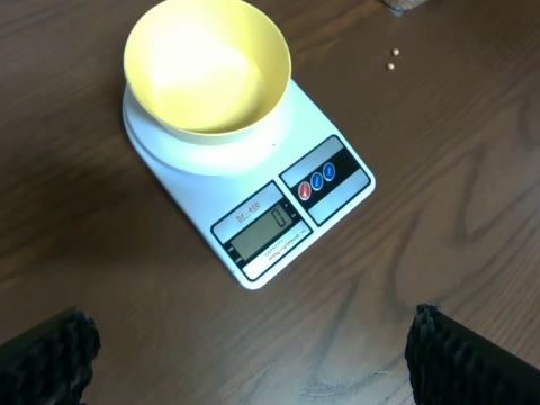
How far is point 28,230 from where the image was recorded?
283 mm

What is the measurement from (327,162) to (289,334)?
0.15 m

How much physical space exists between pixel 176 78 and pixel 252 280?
17.4 cm

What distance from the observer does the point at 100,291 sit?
0.913ft

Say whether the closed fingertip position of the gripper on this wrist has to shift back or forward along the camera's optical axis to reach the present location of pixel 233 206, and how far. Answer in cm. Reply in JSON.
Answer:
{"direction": "forward", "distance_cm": 19.8}

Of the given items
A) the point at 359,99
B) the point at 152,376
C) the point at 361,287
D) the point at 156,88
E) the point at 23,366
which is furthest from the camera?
the point at 359,99

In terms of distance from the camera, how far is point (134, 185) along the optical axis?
307 millimetres

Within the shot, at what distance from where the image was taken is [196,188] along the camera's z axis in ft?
0.96

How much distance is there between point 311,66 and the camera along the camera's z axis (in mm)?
372

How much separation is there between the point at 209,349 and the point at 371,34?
355mm

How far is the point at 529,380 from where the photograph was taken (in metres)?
0.06

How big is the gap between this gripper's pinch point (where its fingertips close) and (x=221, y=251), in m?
0.19

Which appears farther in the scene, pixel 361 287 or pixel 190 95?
pixel 361 287

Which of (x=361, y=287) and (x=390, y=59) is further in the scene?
(x=390, y=59)

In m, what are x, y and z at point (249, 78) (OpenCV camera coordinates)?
(-0.017, -0.102, 0.300)

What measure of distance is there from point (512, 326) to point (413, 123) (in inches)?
8.12

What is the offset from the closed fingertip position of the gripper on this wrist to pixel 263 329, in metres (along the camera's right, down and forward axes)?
(-0.001, 0.067, 0.195)

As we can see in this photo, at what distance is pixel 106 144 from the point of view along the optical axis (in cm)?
31.4

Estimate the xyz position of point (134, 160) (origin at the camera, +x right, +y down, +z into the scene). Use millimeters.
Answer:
(-118, -37, 314)

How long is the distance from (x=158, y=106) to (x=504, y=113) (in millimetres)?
355

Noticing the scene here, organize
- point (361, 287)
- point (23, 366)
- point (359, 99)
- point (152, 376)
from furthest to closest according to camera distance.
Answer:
1. point (359, 99)
2. point (361, 287)
3. point (152, 376)
4. point (23, 366)

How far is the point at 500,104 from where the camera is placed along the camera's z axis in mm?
397

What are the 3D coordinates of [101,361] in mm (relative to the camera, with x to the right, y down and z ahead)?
(-125, 118, 264)

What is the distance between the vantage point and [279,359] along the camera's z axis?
285 millimetres

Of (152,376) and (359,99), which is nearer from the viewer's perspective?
(152,376)

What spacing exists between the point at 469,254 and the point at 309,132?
184 millimetres

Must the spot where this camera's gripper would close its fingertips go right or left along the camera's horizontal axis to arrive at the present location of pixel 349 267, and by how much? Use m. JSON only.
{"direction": "right", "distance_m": 0.072}
